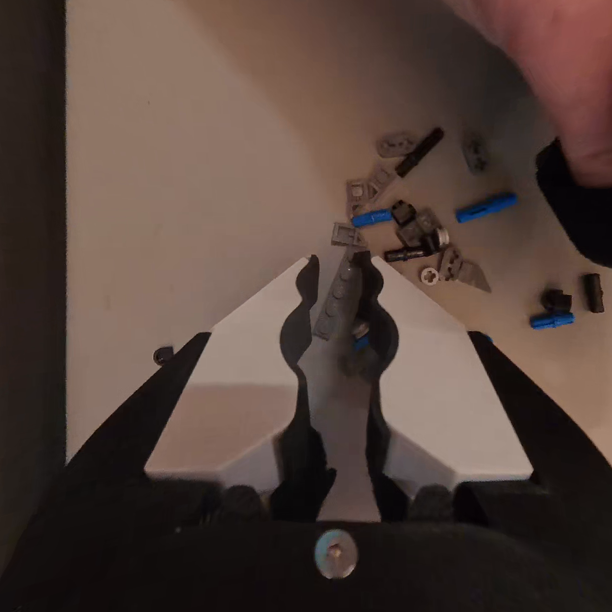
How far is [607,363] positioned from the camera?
0.15m

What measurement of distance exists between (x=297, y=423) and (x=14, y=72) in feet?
0.57

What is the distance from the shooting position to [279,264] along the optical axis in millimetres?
161

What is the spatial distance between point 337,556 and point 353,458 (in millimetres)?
119

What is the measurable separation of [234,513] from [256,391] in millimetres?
25

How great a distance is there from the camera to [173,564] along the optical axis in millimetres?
51

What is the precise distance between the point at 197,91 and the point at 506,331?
164 mm

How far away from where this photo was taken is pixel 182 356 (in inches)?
3.53

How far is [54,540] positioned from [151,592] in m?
0.02

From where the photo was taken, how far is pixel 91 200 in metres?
0.17

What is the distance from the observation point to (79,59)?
0.531ft

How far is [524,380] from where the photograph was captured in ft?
0.25

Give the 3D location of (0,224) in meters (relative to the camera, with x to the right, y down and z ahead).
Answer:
(-0.115, -0.031, 0.154)

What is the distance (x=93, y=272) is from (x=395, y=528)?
6.45 inches

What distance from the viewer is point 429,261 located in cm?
15.3

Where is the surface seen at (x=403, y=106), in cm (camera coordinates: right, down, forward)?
(4.1, -8.2, 14.8)

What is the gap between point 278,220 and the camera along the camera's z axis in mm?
159

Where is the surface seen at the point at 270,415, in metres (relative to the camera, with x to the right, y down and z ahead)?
(-0.006, 0.021, 0.074)
